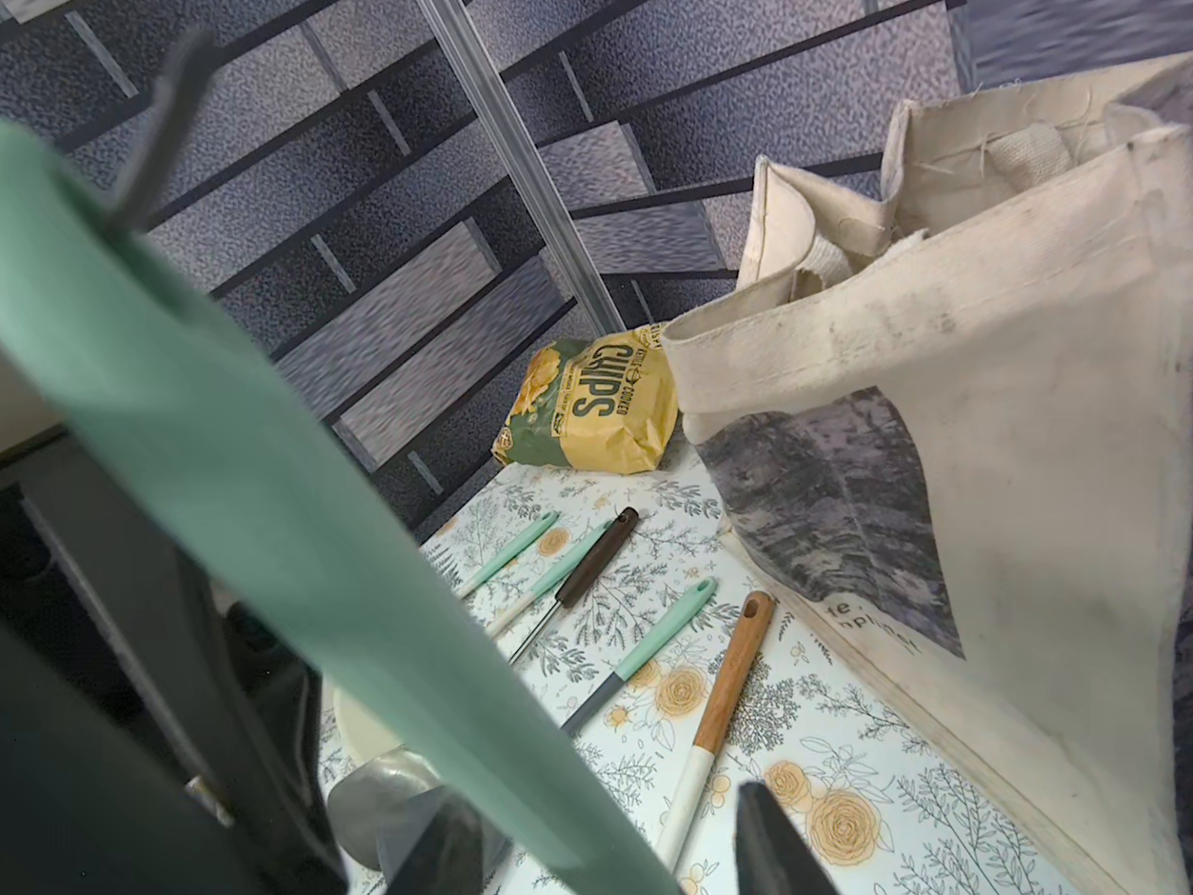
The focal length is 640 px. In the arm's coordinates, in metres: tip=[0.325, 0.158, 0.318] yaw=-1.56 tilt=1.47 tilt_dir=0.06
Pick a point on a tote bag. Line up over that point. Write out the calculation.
Tote bag: pixel (1063, 470)
Where the gripper would land: below the picture
Gap right in the picture ≈ 0.134 m
Gap up in the picture ≈ 0.142 m
Picture right, in the arm's axes = (cos(yaw), sin(yaw)) = (cos(-1.56), sin(-1.56)) = (0.011, -1.000)
Picture up, in the arm's axes = (-sin(yaw), cos(yaw)) = (1.000, 0.011)
Move = gap right × picture right + gap up × picture up = 0.134 × (0.011, -1.000) + 0.142 × (1.000, 0.011) = (0.143, -0.132) m
Target = tip + move = (0.325, 0.158) + (0.143, -0.132) = (0.468, 0.026) m
Length of the move = √(0.143² + (-0.132)²) = 0.195 m
Already lined up (within 0.02 m)? 0.195 ≥ 0.02, so no
